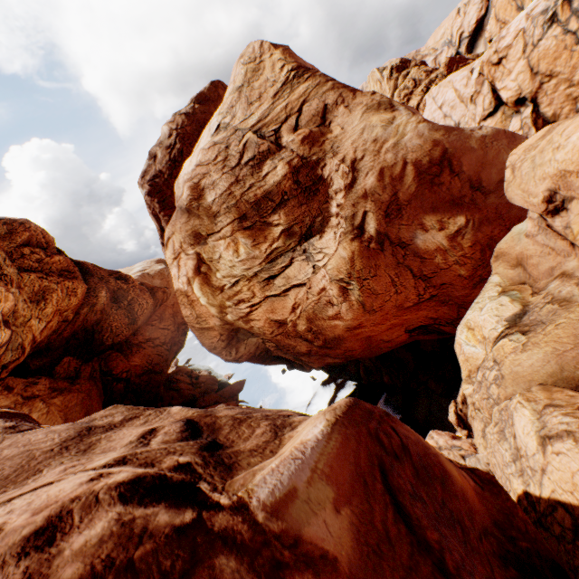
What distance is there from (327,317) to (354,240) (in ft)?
17.4

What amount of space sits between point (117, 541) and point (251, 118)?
2688cm

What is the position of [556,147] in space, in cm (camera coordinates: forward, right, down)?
(795, 734, -391)

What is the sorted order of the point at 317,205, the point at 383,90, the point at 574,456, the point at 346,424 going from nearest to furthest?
the point at 346,424
the point at 574,456
the point at 317,205
the point at 383,90

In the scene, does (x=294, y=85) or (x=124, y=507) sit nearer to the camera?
(x=124, y=507)

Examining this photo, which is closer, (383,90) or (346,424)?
(346,424)

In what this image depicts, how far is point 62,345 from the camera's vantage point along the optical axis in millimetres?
29375

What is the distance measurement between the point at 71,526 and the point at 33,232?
32.1 meters

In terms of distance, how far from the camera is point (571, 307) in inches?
351

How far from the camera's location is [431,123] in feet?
56.5

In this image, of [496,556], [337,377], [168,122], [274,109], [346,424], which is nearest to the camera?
[346,424]

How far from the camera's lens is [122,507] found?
9.10 feet

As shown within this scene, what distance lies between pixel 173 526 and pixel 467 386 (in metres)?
16.1

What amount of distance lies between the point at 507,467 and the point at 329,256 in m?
13.1

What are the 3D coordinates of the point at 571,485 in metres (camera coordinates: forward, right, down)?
(5.95, 5.79, 4.02)

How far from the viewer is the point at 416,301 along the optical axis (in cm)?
1814

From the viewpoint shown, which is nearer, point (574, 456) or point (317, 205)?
point (574, 456)

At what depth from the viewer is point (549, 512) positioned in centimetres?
658

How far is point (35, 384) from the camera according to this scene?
90.0ft

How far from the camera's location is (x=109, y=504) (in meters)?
2.80

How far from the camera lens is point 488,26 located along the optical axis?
68.1 m

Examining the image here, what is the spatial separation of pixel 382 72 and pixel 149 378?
263 feet

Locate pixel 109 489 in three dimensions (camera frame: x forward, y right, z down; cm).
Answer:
(296, -183, 205)
